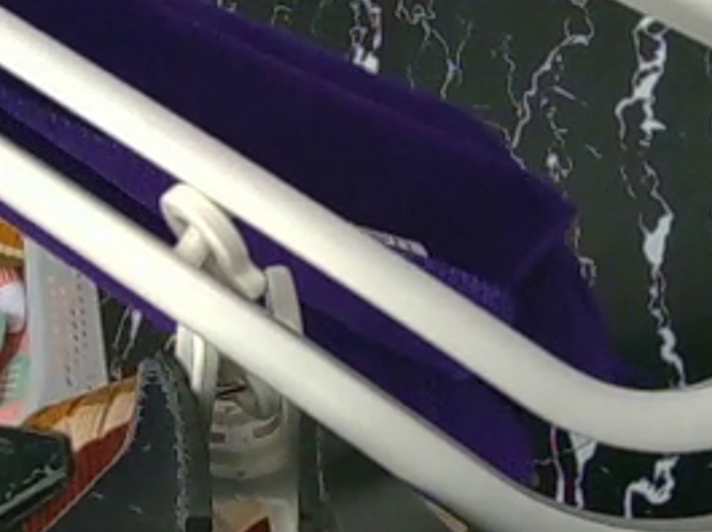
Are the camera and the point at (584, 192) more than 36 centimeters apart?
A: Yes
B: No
A
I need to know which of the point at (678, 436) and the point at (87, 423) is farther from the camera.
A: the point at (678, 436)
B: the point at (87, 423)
B
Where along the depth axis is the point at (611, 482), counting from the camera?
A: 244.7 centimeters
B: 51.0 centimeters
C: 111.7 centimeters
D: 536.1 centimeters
B
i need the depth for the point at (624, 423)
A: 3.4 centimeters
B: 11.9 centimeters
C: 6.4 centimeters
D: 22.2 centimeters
B
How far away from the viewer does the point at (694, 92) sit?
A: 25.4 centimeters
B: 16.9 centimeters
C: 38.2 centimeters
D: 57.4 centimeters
D
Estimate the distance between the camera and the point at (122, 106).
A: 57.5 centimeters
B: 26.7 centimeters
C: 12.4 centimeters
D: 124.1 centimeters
C
